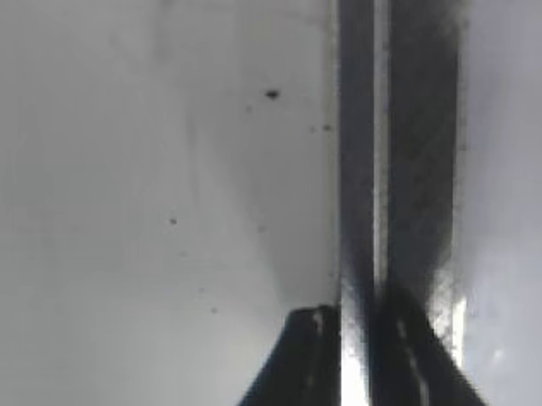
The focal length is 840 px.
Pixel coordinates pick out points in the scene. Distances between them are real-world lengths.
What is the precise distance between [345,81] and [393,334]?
3.3cm

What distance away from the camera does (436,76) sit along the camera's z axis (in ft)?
0.322

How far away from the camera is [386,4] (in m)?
0.095

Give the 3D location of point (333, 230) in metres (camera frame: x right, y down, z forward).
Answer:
(0.008, 0.003, 0.106)

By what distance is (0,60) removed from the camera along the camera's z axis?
10.1 centimetres

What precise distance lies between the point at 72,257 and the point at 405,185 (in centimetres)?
4.4

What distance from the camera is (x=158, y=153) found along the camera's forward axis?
0.103 meters

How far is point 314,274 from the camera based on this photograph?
0.359 ft

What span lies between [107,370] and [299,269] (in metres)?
0.031

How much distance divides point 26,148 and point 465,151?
5.4cm

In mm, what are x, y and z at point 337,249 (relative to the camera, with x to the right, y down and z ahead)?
(8, 6, 108)

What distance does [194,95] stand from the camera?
100 millimetres

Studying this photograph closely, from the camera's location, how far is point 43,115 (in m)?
0.103

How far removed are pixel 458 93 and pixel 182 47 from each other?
1.30 inches

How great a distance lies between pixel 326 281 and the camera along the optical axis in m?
0.110

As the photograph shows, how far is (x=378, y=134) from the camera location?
10.1 centimetres

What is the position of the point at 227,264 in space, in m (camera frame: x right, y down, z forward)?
(-0.006, 0.008, 0.109)

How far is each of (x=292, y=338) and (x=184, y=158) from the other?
26 mm
